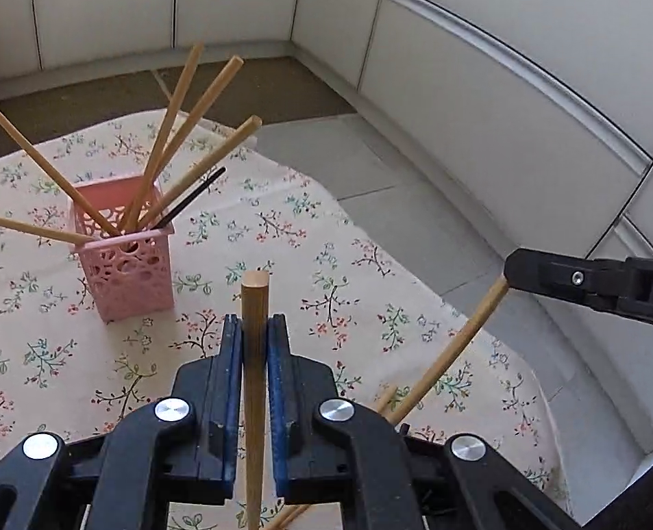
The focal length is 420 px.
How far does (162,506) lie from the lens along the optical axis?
63 millimetres

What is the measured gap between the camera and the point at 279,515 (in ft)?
0.884

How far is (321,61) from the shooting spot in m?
1.189

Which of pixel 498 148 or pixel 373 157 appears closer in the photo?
pixel 498 148

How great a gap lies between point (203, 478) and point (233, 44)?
4.505 feet

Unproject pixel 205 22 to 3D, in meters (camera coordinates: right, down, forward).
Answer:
(-0.343, -0.724, 1.072)

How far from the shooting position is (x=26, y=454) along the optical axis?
5.9 centimetres

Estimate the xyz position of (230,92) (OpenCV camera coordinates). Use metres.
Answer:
(-0.266, -0.492, 1.114)

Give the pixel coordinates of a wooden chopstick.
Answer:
(255, 394)

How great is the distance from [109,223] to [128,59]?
1.021 metres

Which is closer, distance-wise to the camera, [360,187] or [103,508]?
[103,508]

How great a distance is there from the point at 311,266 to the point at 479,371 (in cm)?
20.2

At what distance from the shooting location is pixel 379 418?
8.3 centimetres

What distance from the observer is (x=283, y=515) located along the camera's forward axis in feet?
0.882

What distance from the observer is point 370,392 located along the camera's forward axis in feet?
1.159

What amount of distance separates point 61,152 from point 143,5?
77.6cm

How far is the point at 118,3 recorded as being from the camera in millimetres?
874

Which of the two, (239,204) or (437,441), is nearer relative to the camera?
(437,441)
